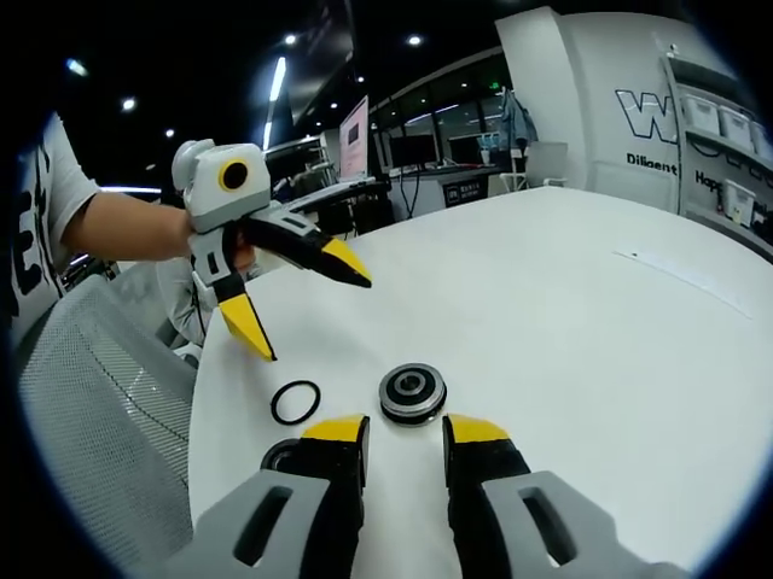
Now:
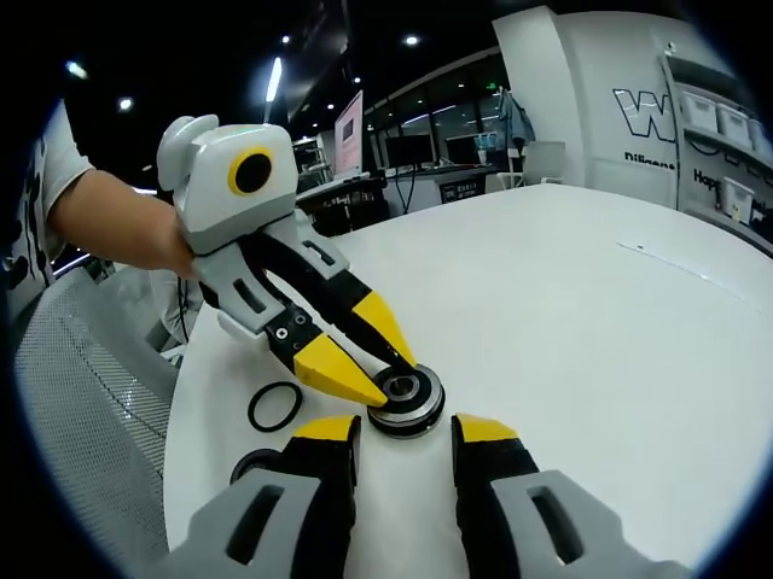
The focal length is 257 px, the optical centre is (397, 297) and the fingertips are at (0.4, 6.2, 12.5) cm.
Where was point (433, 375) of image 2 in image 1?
[436, 374]
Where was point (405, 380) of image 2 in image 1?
[413, 377]
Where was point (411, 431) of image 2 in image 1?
[417, 420]
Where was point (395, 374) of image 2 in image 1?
[405, 372]
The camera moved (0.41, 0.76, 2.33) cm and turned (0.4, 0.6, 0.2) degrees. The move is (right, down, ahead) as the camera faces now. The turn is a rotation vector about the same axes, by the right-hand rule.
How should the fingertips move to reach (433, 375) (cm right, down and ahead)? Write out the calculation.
Same point in image 1: (436, 374)
Lens distortion: small
Corrected for the turn = (436, 374) rotated by (-0.4, -0.6, -0.2) degrees = (434, 376)
Shift in x = 434 - 433 = 1 px, too small to triangulate
Depth ~ 13.2 cm
Right of the camera ~ 1.9 cm
Down from the camera ~ 4.2 cm
Offset = (right, down, depth) - fingertips = (1.9, 4.2, 13.2) - (0.4, 6.2, 12.5) = (1.5, -2.0, 0.7) cm
Between the fingers? no
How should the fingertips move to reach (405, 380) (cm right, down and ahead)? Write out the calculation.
Same point in image 1: (413, 377)
Lens distortion: small
Corrected for the turn = (413, 377) rotated by (-0.4, -0.6, -0.2) degrees = (411, 379)
Shift in x = 411 - 405 = 6 px, too small to triangulate
Depth ~ 13.1 cm
Right of the camera ~ 0.4 cm
Down from the camera ~ 4.4 cm
Offset = (right, down, depth) - fingertips = (0.4, 4.4, 13.1) - (0.4, 6.2, 12.5) = (0.0, -1.8, 0.6) cm
Between the fingers? maybe
